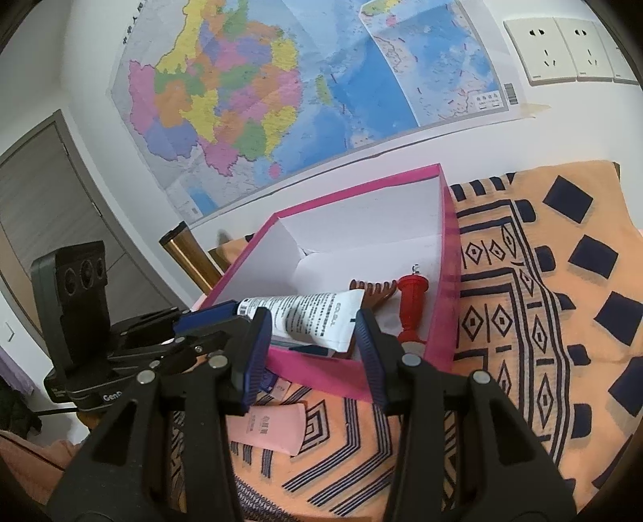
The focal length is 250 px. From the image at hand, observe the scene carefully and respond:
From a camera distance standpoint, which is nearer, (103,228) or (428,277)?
(428,277)

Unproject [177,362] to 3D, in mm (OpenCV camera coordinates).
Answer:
(-79, 64, 119)

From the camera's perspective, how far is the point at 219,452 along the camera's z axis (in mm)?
41

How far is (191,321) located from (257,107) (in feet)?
1.193

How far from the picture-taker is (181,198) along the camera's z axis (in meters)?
0.701

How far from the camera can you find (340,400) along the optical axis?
0.220 metres

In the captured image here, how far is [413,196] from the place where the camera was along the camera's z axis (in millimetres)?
295

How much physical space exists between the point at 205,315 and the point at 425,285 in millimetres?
219

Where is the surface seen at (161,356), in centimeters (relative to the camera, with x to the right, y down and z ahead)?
(-9.0, 6.2, 11.9)

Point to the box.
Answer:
(362, 189)

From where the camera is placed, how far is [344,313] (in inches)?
4.91

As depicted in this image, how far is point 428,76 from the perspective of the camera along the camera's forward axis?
226mm

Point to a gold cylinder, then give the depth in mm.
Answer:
(189, 257), 537 mm

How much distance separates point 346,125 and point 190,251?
43.8 cm

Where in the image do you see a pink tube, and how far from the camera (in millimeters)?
[273,430], 207 millimeters

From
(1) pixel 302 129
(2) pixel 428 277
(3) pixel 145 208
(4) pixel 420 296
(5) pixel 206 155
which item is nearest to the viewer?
(4) pixel 420 296

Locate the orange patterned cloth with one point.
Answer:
(523, 321)

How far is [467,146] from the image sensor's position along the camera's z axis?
26.2 centimetres

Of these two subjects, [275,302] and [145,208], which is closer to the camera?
[275,302]

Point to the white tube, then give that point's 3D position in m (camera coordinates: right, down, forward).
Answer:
(306, 313), at (-0.003, 0.034, 0.134)

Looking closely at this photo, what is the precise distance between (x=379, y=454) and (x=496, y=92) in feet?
1.334

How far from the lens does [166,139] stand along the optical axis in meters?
0.539
